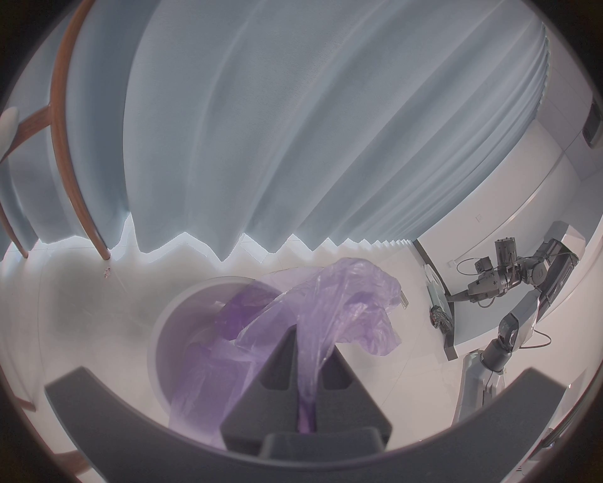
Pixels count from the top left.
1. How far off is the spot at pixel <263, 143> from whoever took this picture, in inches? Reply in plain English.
As far as I can tell, the spot at pixel <263, 143> is 8.9 in from the camera.
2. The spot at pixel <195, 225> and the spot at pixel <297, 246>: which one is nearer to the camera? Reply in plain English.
Between the spot at pixel <195, 225> and the spot at pixel <297, 246>, the one more in the foreground is the spot at pixel <195, 225>.
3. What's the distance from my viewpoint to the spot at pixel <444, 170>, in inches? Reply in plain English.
From the lens, the spot at pixel <444, 170> is about 23.9 in away.
